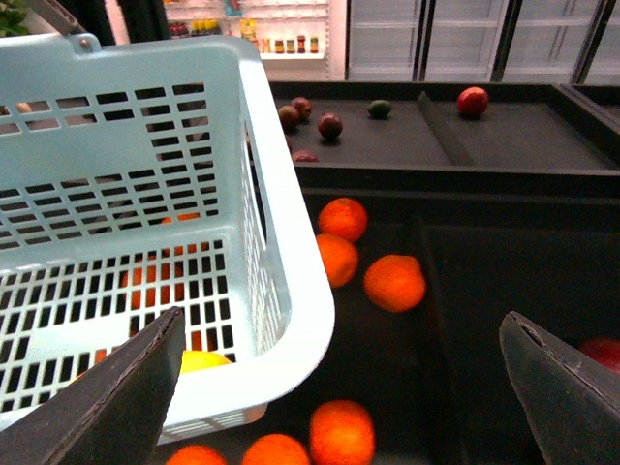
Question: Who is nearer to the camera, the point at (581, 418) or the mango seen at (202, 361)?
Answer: The point at (581, 418)

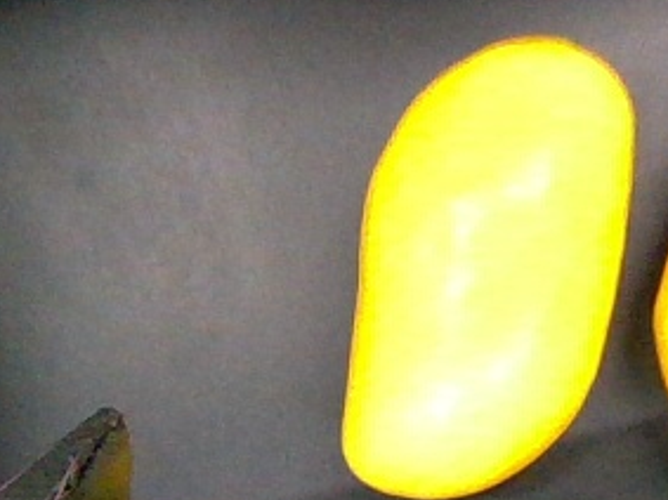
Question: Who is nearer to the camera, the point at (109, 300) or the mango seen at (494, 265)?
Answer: The mango seen at (494, 265)

